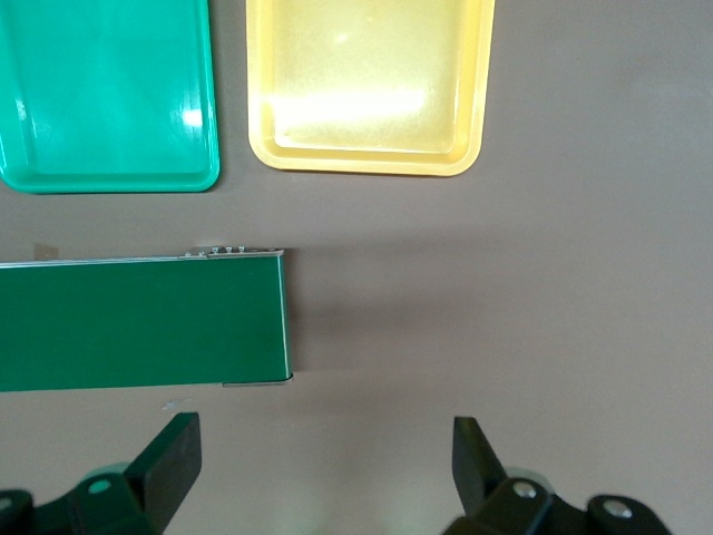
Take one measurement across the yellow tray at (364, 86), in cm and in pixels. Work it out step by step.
Physical size ≈ 26.4 cm
Opposite edges: (248, 88), (485, 88)
Size in pixels = 485 − 248 = 237 px
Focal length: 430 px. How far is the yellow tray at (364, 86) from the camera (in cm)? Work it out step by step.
Distance = focal length × physical size / size in pixels = 430 × 26.4 / 237 = 47.9 cm
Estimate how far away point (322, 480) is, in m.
0.625
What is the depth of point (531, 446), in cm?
62.2
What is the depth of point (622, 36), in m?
0.498
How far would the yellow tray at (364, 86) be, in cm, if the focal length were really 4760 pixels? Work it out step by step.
Distance = focal length × physical size / size in pixels = 4760 × 26.4 / 237 = 530.2 cm
